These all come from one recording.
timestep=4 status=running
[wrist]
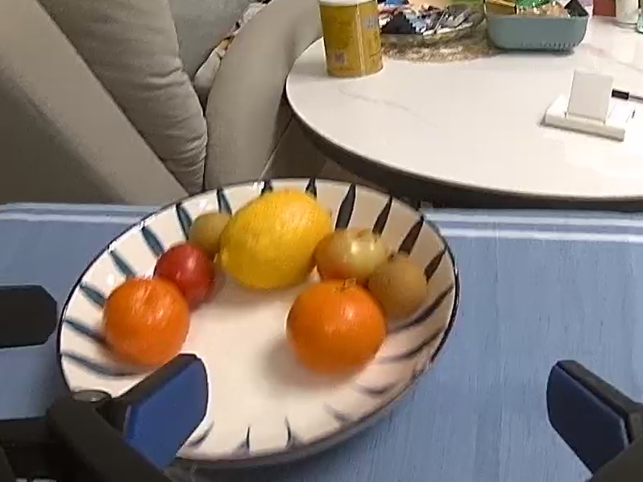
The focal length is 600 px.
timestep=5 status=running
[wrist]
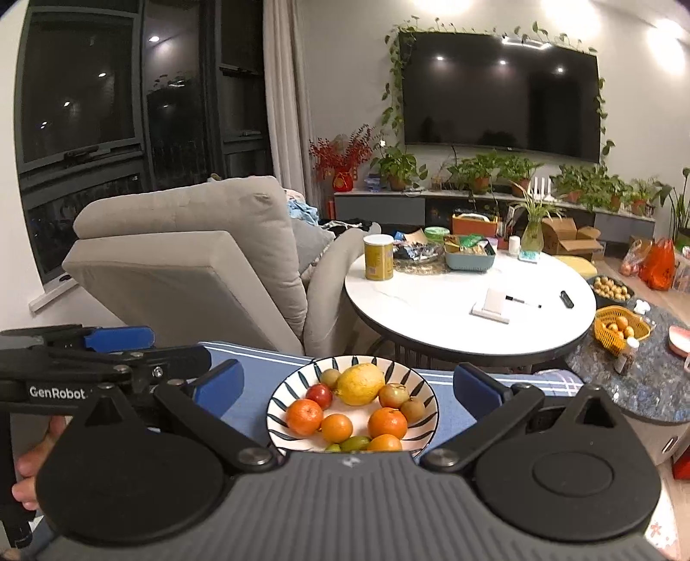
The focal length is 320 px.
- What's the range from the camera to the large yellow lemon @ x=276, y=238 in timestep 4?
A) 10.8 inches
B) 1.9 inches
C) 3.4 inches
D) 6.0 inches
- A)
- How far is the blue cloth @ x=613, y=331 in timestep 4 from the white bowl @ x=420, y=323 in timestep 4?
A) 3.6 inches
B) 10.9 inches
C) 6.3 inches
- A)
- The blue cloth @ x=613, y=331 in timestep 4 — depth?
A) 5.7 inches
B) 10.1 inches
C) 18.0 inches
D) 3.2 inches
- B)
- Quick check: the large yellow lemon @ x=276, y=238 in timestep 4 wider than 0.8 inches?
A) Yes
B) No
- A)
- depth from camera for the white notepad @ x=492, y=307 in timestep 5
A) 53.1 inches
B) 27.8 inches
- B)
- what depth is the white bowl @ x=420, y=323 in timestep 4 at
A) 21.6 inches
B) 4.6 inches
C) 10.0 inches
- C)
